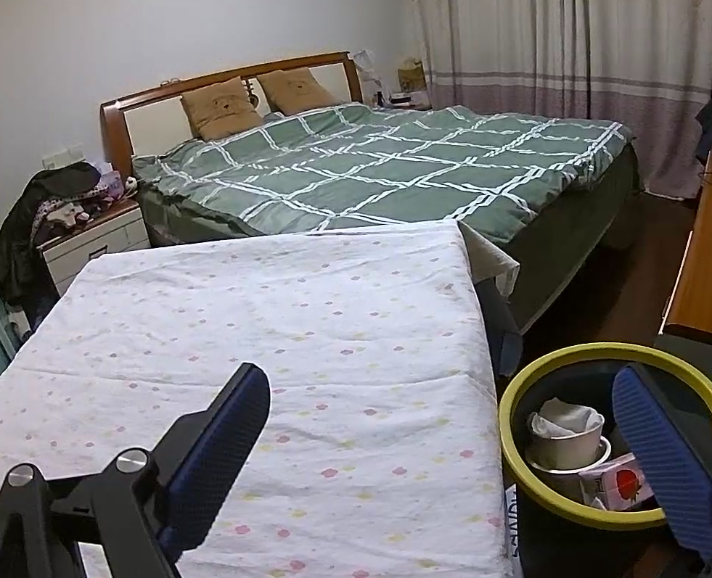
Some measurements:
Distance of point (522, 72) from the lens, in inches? 110.2 in
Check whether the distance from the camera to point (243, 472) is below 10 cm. no
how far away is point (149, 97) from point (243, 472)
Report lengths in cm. 253.9 cm
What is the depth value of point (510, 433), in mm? 364 mm
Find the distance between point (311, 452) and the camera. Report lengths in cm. 32.7 cm
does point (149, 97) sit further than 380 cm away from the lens no
